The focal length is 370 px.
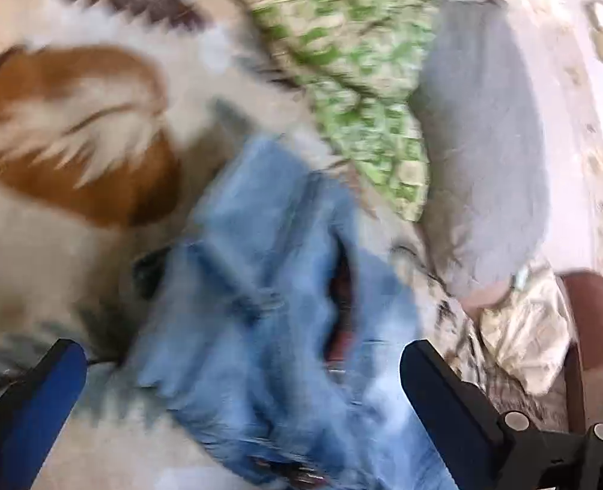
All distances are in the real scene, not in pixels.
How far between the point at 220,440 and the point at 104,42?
23.4 centimetres

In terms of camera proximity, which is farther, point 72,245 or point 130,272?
point 130,272

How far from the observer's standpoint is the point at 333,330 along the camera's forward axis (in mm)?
198

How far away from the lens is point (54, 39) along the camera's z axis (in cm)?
14.1

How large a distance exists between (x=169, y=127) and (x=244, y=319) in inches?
5.16

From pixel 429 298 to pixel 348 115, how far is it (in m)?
0.35

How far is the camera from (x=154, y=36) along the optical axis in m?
0.22

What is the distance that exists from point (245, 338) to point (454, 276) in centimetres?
59.3

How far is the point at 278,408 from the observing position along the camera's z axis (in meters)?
0.15

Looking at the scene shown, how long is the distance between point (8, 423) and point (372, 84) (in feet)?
1.51

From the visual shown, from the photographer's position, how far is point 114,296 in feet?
0.49

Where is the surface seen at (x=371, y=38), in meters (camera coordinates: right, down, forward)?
(0.092, -0.243, 0.388)

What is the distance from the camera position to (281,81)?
370mm

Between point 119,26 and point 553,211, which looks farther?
point 553,211

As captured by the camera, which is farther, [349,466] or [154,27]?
[154,27]

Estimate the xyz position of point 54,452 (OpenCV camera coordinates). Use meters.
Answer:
(-0.091, 0.082, 0.102)

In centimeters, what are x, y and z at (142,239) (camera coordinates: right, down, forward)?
(-7.7, -0.2, 16.9)

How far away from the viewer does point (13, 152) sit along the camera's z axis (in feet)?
0.39

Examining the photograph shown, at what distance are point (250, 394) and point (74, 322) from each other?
8.0 centimetres

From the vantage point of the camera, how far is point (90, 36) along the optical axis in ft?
0.55

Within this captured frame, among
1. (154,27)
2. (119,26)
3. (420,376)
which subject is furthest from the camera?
(154,27)

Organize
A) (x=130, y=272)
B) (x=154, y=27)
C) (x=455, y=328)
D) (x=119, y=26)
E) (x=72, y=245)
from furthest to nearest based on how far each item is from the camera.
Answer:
(x=455, y=328)
(x=154, y=27)
(x=119, y=26)
(x=130, y=272)
(x=72, y=245)

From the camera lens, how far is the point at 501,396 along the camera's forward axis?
0.87 metres
